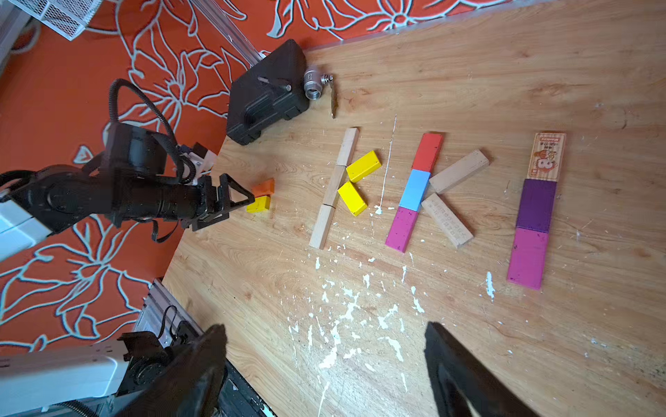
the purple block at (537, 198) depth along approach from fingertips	0.192 metres
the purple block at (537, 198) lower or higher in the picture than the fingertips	higher
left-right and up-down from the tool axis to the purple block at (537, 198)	right: 0.253 metres, down: 0.033 metres
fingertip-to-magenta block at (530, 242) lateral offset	right: 0.236 metres
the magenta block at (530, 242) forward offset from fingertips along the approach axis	0.162 metres
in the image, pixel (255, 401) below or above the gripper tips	below
